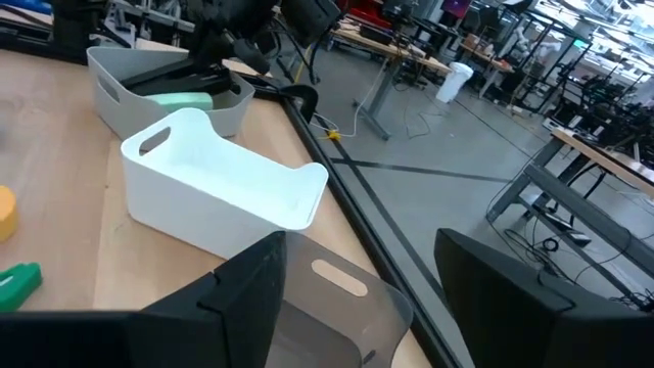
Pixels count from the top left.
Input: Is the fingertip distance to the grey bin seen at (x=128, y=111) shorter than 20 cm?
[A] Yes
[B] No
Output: B
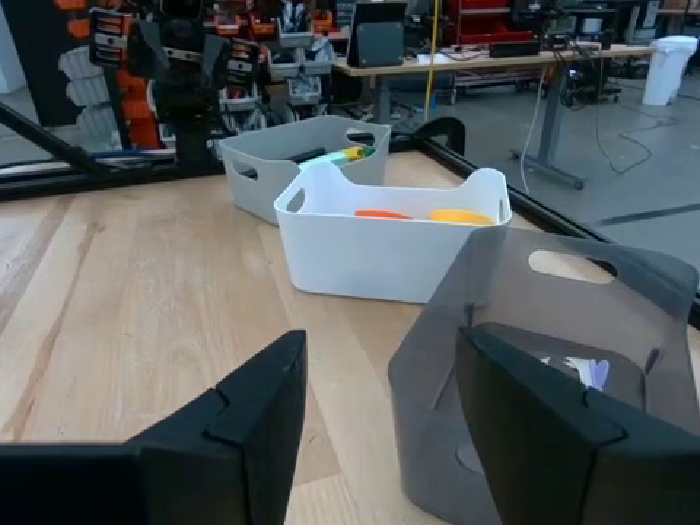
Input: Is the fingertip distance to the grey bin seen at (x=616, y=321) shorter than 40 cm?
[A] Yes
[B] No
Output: A
